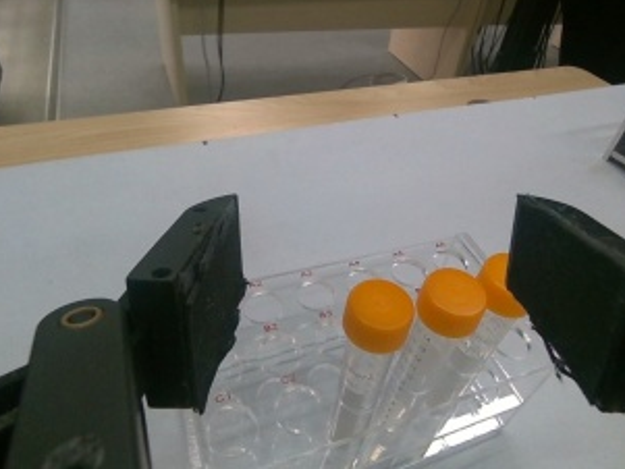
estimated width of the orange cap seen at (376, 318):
2.0 cm
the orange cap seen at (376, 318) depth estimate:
13.3 cm
